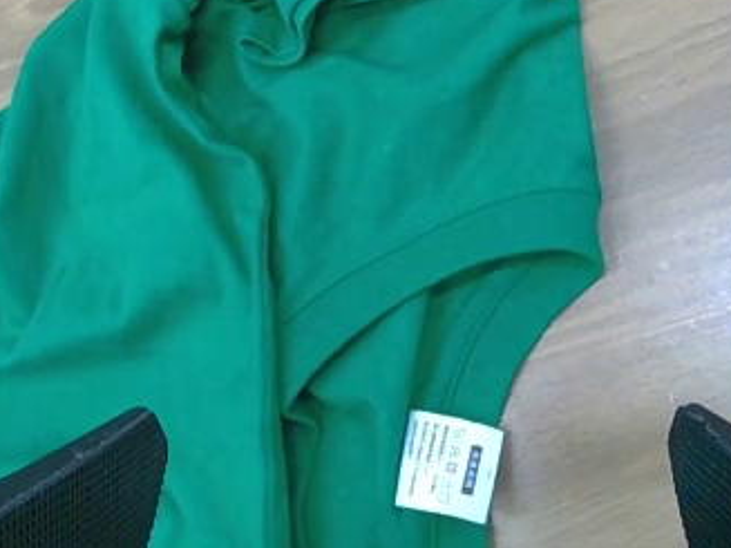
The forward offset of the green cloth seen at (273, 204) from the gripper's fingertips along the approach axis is 134 mm.
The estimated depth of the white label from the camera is 274 mm.
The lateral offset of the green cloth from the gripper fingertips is 50 mm to the left.
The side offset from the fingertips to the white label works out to 8 mm to the right.
